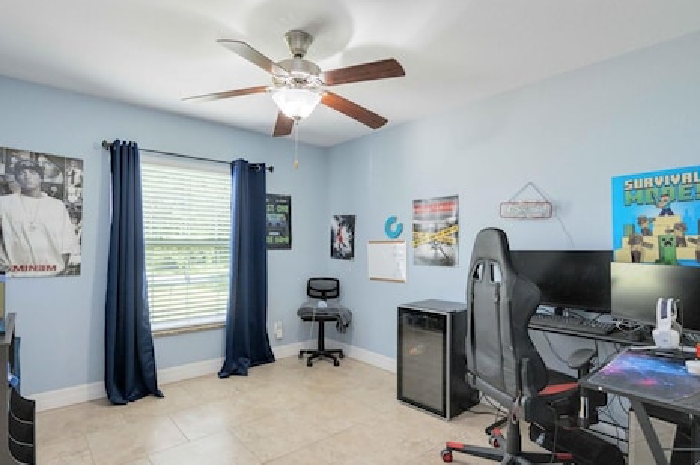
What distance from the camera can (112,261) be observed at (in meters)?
3.03

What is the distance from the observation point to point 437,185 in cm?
367

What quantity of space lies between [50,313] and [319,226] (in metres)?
2.84

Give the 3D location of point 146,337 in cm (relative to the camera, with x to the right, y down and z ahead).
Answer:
(-177, 92, 315)

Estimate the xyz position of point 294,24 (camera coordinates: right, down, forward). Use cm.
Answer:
(-32, -115, 213)

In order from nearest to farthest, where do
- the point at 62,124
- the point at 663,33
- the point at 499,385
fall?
the point at 499,385, the point at 663,33, the point at 62,124

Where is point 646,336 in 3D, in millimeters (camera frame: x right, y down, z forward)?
(1726, 616, 2360)

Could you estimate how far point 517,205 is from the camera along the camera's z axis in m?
3.06

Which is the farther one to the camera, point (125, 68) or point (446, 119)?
point (446, 119)

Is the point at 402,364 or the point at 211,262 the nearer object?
the point at 402,364

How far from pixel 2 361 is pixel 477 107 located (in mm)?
3605

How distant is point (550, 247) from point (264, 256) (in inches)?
105

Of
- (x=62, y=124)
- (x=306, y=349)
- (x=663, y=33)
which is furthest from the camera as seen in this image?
(x=306, y=349)

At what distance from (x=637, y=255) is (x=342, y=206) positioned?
2851 mm

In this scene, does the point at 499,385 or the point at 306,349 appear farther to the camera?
the point at 306,349

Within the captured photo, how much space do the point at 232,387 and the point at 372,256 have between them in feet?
6.41

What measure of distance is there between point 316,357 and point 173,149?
2.65 metres

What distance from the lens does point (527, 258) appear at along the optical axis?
2849 millimetres

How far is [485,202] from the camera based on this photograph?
10.9 feet

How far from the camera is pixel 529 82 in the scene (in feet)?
9.88

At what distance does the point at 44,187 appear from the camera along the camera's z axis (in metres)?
2.80

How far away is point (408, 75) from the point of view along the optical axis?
2.83 meters

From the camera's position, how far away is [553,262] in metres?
2.74
